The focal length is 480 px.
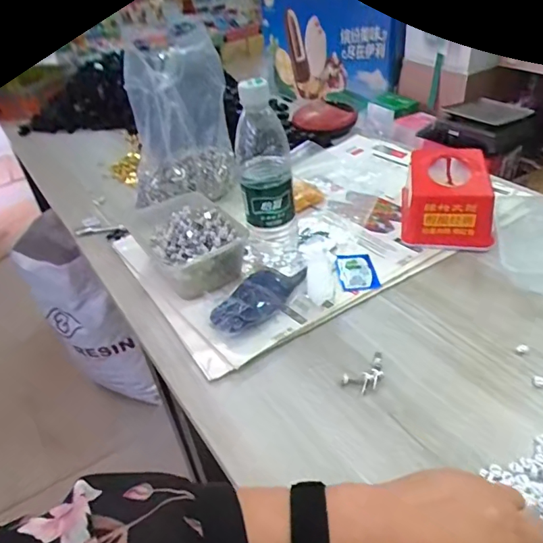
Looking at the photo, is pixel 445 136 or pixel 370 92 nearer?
pixel 445 136

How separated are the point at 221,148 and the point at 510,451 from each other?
1.668 ft

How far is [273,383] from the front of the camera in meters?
0.474

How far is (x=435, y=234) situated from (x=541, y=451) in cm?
28.1

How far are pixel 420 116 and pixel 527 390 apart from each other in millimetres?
1688

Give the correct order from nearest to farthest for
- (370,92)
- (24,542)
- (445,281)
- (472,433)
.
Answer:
(24,542) → (472,433) → (445,281) → (370,92)

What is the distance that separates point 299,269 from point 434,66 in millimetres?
1558

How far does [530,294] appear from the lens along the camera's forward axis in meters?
0.529

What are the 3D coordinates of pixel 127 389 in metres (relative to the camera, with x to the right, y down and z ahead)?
(-0.409, 0.334, 1.350)

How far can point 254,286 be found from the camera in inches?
21.44

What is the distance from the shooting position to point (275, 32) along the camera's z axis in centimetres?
218.7

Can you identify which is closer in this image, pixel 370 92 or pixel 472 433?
pixel 472 433

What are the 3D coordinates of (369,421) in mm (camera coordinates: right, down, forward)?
(89, 136, 431)

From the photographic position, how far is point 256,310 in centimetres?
50.8

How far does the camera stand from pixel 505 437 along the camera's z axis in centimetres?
40.4

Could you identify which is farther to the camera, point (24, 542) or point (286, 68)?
point (286, 68)

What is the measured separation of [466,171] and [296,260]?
24.9 centimetres

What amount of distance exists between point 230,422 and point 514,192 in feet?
1.723

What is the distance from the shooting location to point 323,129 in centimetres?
87.3

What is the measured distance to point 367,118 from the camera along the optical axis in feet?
6.425

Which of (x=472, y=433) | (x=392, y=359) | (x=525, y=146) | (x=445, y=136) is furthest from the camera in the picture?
(x=525, y=146)

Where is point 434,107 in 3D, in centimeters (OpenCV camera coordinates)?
(65.4, -65.9, 190.7)

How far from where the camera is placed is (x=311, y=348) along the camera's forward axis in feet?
1.619
